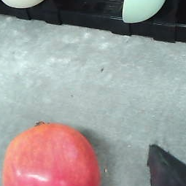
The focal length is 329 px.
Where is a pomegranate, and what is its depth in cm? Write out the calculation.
Position in the image: (52, 175)
Edge pixels: (2, 176), (100, 176)
Size in the image = 100 - 2 = 98 px
Actual size ≈ 7.4 cm
Distance = focal length · actual size / size in the image = 329 · 7.4 / 98 = 24.8 cm
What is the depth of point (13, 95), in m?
0.371
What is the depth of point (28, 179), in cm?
23.1
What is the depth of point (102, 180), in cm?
28.5
